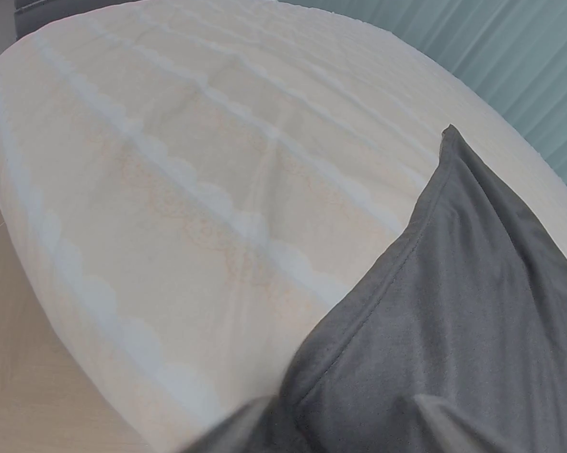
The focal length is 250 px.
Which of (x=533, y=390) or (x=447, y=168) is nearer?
(x=533, y=390)

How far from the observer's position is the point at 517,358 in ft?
0.352

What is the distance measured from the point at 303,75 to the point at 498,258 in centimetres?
28.0

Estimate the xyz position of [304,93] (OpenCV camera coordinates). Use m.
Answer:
(0.016, -0.136, 0.245)

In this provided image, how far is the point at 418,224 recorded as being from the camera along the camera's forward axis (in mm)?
165

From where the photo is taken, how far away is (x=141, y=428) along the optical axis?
0.250 ft

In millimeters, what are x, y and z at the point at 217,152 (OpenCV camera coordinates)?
(-42, -47, 162)

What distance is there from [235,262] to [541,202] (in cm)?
56.7

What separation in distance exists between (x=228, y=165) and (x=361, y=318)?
0.387 ft

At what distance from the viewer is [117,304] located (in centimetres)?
9.7

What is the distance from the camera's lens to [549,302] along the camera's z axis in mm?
143

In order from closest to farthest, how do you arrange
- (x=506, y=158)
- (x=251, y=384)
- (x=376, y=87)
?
(x=251, y=384)
(x=376, y=87)
(x=506, y=158)

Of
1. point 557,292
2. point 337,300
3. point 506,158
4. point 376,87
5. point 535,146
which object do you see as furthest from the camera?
point 535,146

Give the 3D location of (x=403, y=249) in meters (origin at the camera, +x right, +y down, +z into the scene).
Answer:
(0.076, 0.013, 0.146)

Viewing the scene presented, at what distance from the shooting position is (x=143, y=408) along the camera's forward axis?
80mm

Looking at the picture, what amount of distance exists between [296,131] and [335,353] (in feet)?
0.542

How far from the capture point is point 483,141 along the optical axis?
382 mm

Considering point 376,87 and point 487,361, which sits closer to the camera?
point 487,361

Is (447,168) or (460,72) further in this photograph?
(460,72)

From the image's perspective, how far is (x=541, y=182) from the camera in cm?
43.9

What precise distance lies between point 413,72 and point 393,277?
613 mm

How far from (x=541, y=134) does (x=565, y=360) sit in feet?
5.106

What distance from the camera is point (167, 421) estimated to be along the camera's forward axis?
0.256 feet
